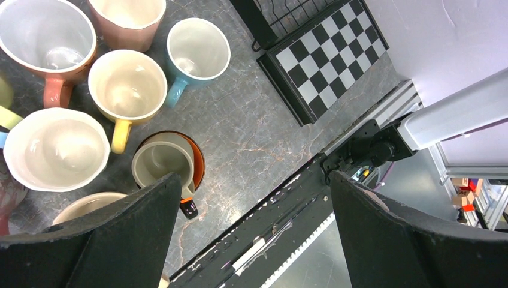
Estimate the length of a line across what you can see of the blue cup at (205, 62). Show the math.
True size ≈ 7.8 cm
Opposite edges: (167, 62), (228, 63)
Size in the image = √((228 − 167)² + (63 − 62)²) = 61 px
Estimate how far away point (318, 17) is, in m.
0.52
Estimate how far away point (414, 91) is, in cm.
71.5
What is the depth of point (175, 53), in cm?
39.2
